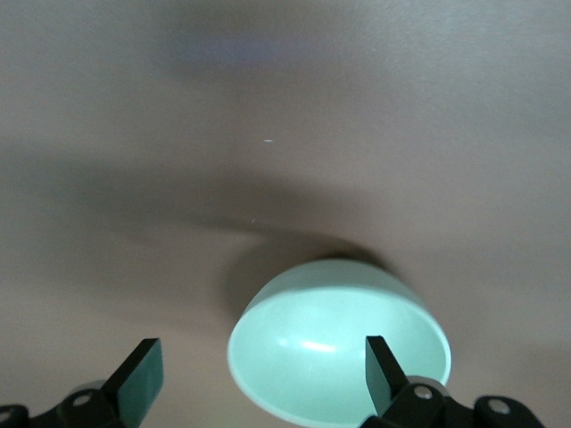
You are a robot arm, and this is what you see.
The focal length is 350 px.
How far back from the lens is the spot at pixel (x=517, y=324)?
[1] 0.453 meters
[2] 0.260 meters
[2]
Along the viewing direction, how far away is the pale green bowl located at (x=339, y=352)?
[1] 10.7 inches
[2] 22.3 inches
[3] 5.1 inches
[1]
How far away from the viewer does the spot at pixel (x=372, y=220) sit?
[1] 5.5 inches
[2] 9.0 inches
[2]
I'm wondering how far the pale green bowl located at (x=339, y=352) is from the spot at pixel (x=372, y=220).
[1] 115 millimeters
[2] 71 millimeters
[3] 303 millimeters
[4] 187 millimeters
[1]
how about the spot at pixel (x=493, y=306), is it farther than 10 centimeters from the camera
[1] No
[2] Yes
[2]
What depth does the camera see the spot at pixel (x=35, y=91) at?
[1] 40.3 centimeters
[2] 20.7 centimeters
[2]
